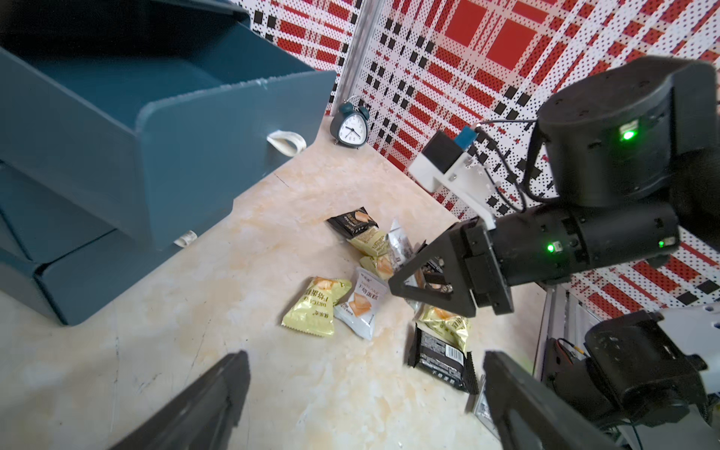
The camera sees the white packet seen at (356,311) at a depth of 30.2 centimetres.
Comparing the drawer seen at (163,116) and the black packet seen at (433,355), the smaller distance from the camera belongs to the drawer.
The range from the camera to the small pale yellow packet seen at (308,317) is 27.3 centimetres.
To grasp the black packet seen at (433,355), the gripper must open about 4.4 centimetres.
